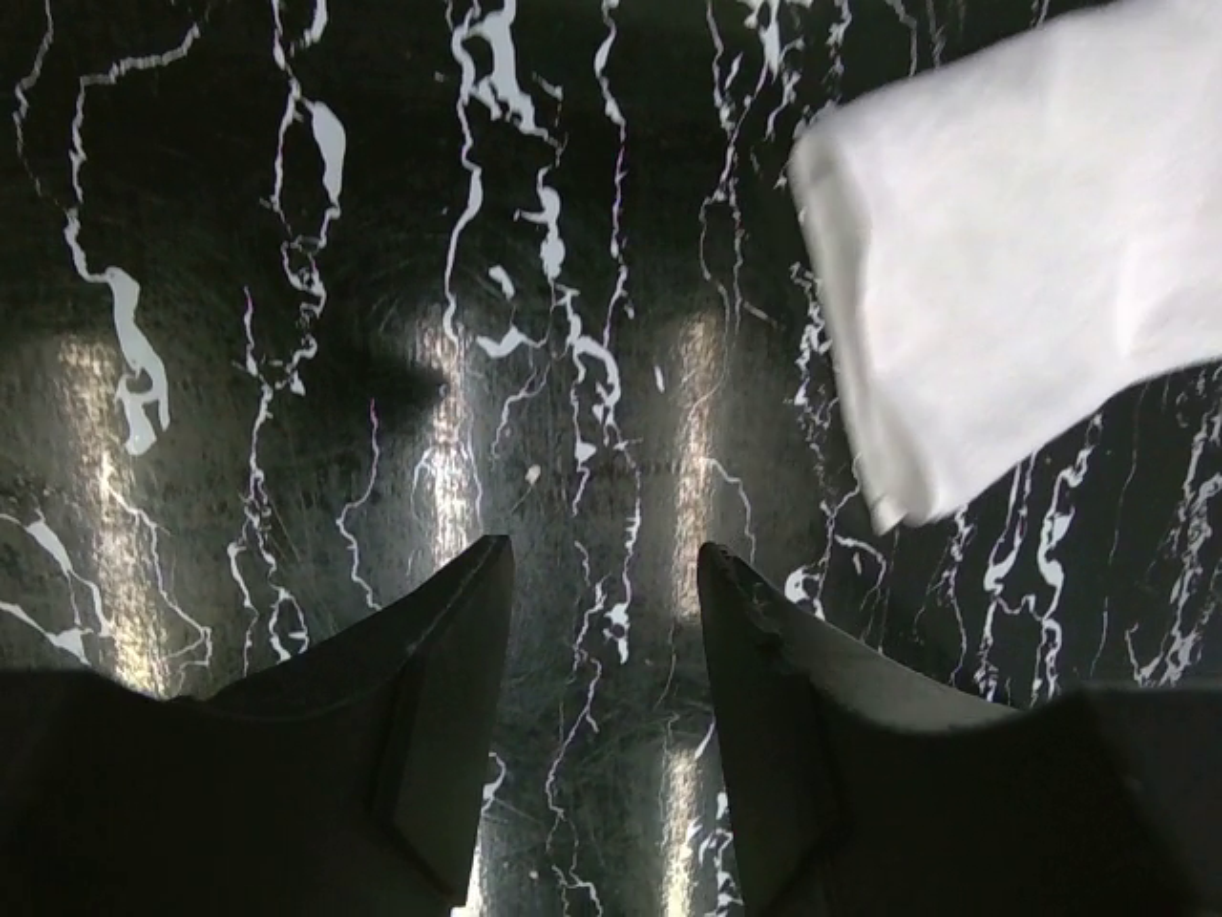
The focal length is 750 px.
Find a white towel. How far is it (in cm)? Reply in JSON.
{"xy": [1012, 209], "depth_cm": 29.2}
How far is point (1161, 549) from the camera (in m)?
0.451
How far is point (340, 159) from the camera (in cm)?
21.9
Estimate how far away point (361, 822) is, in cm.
6.6
